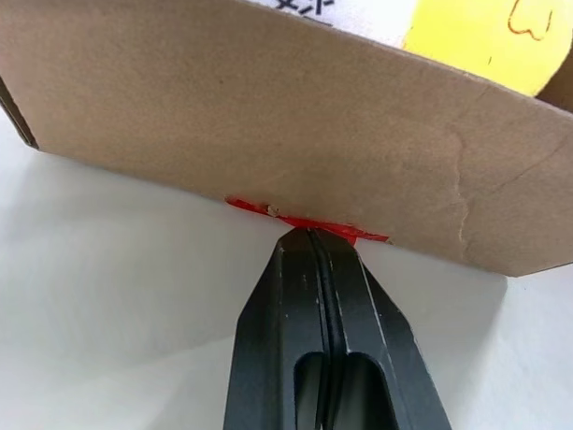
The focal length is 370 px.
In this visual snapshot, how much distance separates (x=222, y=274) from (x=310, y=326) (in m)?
0.039

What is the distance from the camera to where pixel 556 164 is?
0.064 metres

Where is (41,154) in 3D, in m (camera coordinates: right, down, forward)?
(-0.065, -0.016, 0.096)

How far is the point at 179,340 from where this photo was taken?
3.42 inches

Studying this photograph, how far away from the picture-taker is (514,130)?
0.058 metres

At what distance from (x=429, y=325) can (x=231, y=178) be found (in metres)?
0.071

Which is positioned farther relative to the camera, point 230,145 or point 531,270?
point 531,270

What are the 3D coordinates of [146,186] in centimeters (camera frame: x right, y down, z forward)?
(-3.7, -0.8, 9.7)

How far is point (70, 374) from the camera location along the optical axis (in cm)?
8.0

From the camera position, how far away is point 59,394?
7.8cm

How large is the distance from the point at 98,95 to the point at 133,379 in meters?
0.061

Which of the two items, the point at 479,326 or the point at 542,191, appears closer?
the point at 542,191

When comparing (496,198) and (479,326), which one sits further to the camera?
(479,326)

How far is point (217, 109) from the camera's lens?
63 mm

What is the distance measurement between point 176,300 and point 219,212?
0.025 metres

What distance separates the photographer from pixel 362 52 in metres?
0.050

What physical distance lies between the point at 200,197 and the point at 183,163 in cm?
1.8

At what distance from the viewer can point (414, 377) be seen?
5.6cm

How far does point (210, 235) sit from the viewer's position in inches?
3.75

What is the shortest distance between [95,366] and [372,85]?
0.268ft

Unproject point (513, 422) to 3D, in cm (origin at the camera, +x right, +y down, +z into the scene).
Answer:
(6.3, 5.8, 10.1)
